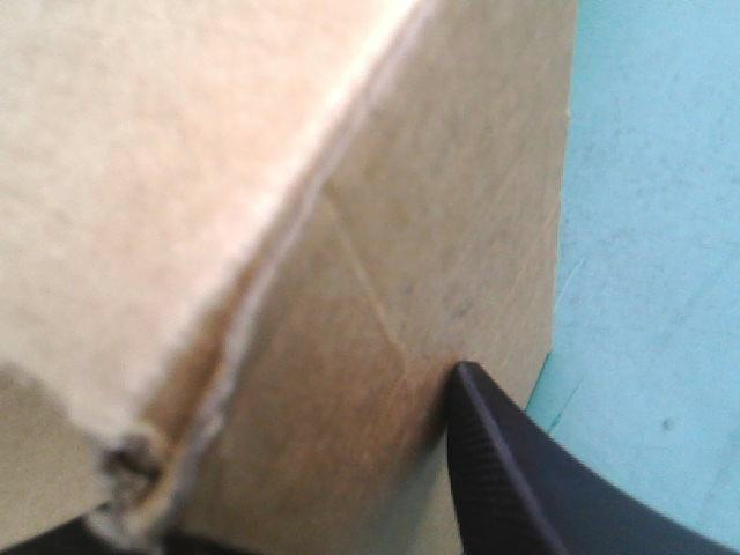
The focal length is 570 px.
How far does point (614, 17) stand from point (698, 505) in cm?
21.8

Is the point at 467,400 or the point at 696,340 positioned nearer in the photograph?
the point at 467,400

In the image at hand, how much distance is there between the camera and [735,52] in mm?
257

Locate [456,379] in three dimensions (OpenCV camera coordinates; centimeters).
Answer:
(1.7, 2.5, 11.0)

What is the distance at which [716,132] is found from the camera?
244 millimetres

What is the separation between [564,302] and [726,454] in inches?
2.92

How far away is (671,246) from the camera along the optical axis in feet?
0.756

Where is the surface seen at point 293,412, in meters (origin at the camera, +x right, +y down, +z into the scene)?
(-0.008, 0.018, 0.064)

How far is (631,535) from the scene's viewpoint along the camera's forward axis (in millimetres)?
63

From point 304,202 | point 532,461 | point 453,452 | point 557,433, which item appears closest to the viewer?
point 304,202

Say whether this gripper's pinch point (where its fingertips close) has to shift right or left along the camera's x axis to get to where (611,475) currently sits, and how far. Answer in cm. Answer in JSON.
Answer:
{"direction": "right", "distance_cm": 8.4}

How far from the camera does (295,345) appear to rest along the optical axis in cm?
6.1

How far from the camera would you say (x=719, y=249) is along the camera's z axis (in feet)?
0.738

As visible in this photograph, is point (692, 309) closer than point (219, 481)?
No

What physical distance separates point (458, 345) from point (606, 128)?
0.191m

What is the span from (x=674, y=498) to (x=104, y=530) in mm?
197

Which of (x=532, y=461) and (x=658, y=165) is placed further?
(x=658, y=165)

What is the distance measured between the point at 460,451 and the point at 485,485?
0.055ft

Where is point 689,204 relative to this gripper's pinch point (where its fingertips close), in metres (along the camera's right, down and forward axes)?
(0.130, -0.051, 0.113)

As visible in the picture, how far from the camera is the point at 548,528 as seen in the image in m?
0.064

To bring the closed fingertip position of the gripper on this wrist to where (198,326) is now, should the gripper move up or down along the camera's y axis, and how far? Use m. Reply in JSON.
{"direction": "up", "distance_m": 0.025}

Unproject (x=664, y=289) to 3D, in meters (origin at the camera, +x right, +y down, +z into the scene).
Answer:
(0.115, 0.015, 0.225)

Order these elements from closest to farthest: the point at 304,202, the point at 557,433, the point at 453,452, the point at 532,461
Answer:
the point at 304,202
the point at 532,461
the point at 453,452
the point at 557,433

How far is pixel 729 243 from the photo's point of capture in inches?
8.85

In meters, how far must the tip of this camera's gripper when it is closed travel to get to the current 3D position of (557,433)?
0.120

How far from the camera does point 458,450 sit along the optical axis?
0.107 m

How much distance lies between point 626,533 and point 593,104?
0.237 meters
